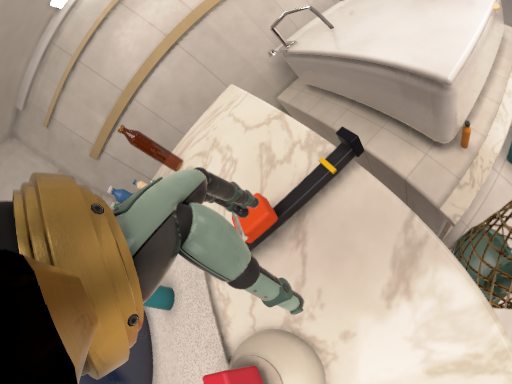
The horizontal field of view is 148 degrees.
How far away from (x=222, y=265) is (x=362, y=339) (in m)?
0.20

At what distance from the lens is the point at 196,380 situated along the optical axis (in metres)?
0.24

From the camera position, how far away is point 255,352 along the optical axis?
18.8 centimetres

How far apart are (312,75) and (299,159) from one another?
1.22m

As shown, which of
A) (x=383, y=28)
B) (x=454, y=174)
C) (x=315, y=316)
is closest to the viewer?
(x=315, y=316)

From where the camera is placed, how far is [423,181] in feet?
2.11

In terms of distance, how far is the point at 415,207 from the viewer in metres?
0.80

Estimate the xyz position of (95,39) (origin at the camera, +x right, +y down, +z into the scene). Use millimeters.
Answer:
(-1315, -1250, 893)

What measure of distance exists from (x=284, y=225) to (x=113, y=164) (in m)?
2.00

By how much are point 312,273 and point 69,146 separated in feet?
7.40

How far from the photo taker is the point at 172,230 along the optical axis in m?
0.07

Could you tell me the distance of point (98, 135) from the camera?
1.36 meters

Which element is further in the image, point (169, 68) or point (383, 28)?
point (169, 68)

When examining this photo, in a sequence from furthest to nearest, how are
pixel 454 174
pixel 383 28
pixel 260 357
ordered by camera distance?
pixel 383 28
pixel 454 174
pixel 260 357

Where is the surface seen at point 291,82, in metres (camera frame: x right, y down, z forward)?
(0.352, -1.087, 1.748)

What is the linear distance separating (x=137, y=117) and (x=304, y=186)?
69.49 inches

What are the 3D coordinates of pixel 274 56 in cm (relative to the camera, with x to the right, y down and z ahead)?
(17.1, -125.2, 153.8)

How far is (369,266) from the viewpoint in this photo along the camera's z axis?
19.3 centimetres

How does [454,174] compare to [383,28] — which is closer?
[454,174]

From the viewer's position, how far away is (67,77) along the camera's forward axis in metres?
0.95

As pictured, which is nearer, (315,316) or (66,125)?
(315,316)

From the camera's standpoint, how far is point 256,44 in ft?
4.67

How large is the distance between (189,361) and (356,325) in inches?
12.44
